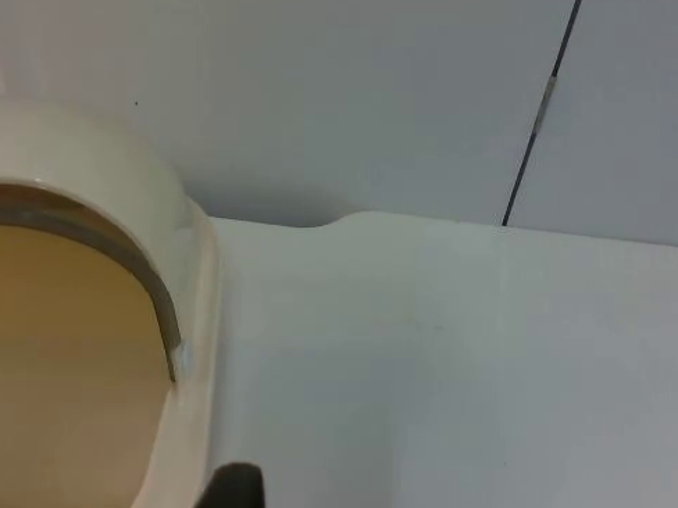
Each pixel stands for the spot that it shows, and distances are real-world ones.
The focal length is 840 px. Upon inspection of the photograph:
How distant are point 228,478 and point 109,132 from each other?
305 mm

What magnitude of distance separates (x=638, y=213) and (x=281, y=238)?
277 mm

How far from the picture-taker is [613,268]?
0.671 m

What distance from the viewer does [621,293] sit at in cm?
65.5

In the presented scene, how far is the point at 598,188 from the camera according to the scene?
0.656 metres

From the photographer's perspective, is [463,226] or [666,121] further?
[463,226]

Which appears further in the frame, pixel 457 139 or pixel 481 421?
pixel 457 139

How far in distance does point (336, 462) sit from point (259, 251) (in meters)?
0.191

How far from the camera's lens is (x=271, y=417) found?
554mm

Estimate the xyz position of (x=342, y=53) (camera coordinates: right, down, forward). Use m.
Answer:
(0.002, -0.137, 0.587)

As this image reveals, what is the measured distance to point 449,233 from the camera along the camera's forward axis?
685 mm

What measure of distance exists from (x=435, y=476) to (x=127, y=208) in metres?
0.288

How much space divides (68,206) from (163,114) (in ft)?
1.064

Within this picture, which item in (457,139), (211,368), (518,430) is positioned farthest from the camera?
(457,139)

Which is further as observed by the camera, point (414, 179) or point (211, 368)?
point (414, 179)

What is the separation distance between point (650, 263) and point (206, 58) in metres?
0.375

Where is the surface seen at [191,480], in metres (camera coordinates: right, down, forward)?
(-0.066, 0.102, 0.375)

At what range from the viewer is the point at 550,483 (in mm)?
537

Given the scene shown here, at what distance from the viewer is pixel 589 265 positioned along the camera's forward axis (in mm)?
671

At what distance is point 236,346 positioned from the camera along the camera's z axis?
0.592 m

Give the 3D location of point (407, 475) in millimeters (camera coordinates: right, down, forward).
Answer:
(43, 140, 533)

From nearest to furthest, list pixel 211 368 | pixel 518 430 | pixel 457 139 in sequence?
pixel 211 368 → pixel 518 430 → pixel 457 139

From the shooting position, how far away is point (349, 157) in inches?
25.88
